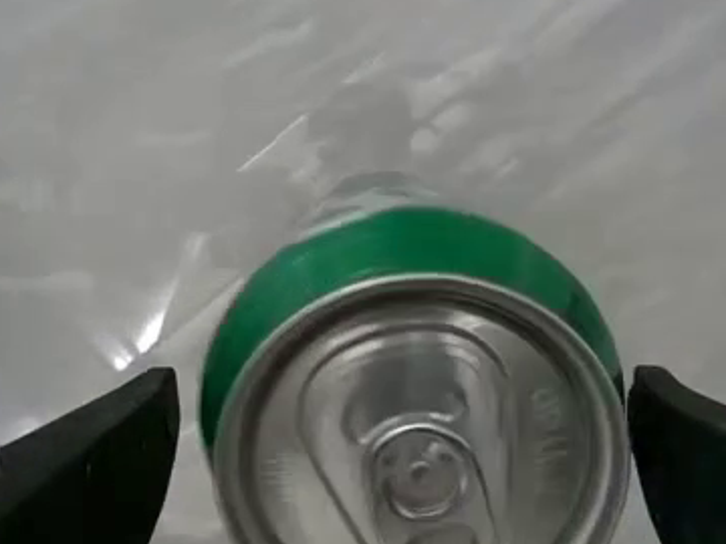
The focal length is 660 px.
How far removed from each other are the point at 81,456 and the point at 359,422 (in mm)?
40

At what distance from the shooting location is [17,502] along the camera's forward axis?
2.45 inches

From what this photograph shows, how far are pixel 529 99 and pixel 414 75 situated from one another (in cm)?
3.5

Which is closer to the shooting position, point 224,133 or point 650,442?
point 650,442

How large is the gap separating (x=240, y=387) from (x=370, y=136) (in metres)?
0.121

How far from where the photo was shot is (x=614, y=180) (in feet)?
0.668

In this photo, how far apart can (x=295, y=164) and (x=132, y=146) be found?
0.051 m

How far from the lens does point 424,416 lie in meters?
0.097

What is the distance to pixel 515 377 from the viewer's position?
3.85 inches

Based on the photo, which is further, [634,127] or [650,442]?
[634,127]

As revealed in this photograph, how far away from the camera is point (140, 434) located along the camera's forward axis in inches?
3.48

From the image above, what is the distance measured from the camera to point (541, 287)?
10.0 cm

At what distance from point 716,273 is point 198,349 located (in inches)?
6.72

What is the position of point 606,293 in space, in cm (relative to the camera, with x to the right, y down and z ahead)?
(7.8, 0.7, 21.2)

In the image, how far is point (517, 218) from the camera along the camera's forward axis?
0.678 ft

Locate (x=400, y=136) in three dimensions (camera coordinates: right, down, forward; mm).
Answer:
(11, -41, 201)

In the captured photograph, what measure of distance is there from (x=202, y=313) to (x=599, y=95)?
0.142 metres

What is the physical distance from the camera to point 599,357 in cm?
10.0

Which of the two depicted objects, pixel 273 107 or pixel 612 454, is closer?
pixel 612 454

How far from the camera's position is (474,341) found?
3.80 inches

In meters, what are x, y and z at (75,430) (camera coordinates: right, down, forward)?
(-0.036, 0.020, 0.080)
